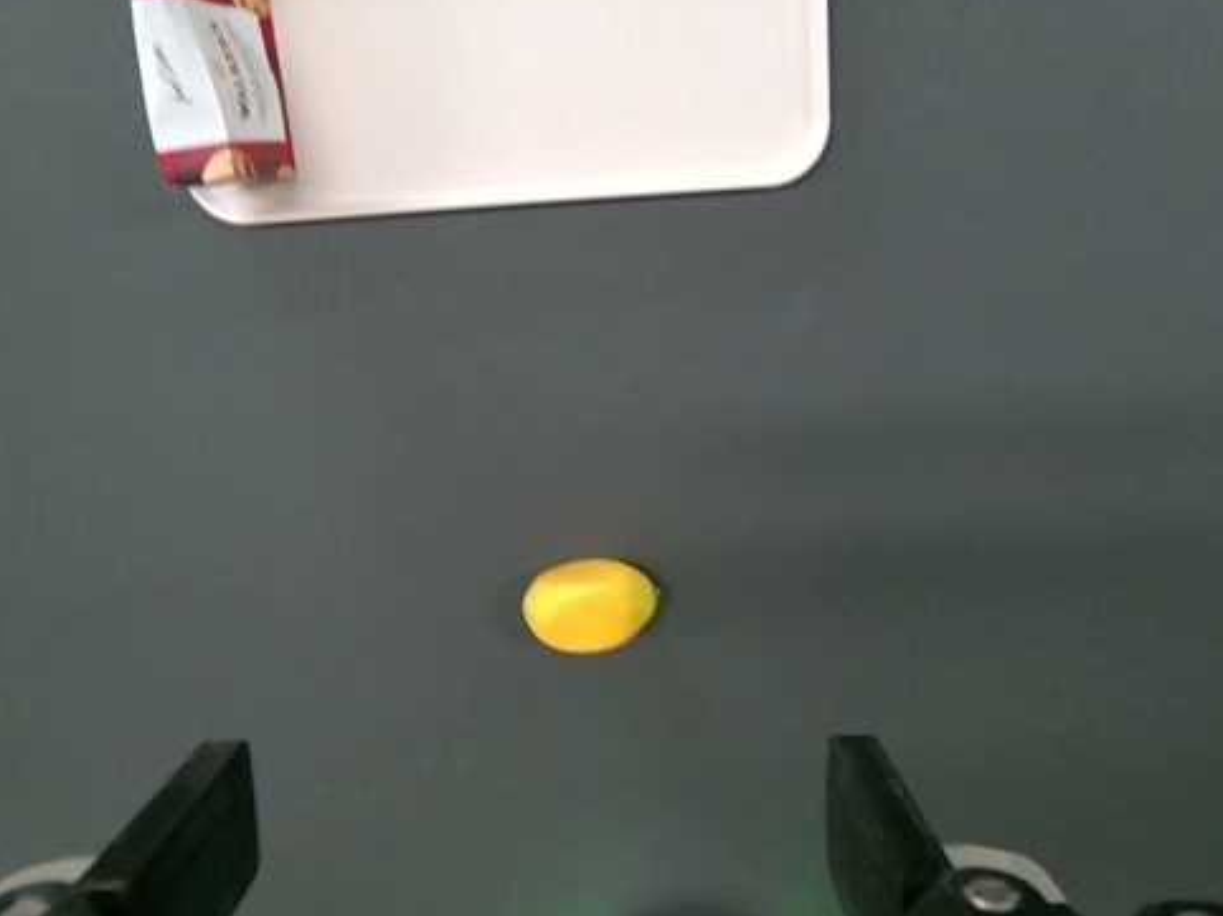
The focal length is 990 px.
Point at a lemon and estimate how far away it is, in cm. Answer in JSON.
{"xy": [584, 605], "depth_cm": 61.1}
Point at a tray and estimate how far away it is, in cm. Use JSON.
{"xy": [539, 1], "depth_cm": 55.3}
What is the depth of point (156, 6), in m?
0.485
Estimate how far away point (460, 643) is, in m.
0.663
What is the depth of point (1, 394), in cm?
63.9
